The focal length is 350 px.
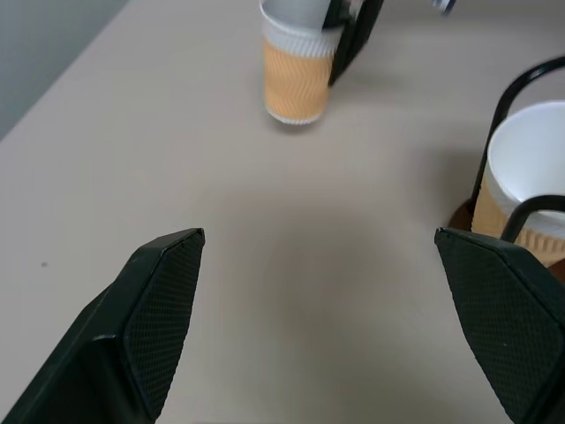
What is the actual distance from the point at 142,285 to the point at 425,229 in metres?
0.248

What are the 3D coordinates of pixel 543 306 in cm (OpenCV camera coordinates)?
(4.7, 1.7, 6.1)

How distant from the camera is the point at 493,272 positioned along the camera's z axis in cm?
7.6

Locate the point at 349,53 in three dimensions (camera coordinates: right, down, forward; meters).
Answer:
(0.051, -0.122, 0.264)

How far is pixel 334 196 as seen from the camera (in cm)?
31.2

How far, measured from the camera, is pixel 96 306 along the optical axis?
63 mm

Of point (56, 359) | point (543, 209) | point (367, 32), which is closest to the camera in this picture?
point (56, 359)

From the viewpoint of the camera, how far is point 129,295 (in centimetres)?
6.4

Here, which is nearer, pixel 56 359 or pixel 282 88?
pixel 56 359

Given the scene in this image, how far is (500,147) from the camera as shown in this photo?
0.641 ft

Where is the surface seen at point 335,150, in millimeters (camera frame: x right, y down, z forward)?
(51, -61, 338)

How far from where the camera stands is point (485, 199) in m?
0.210

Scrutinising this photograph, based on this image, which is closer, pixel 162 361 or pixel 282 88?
pixel 162 361

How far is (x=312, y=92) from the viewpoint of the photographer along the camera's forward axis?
0.297 m

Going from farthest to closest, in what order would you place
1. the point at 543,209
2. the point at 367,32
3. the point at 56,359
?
the point at 367,32 > the point at 543,209 > the point at 56,359

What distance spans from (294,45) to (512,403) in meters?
0.256

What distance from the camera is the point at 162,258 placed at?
7.5cm

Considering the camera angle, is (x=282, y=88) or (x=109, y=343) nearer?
(x=109, y=343)

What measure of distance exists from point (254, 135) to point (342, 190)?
121 mm

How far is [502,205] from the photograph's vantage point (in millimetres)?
190

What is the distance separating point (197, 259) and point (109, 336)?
43 millimetres
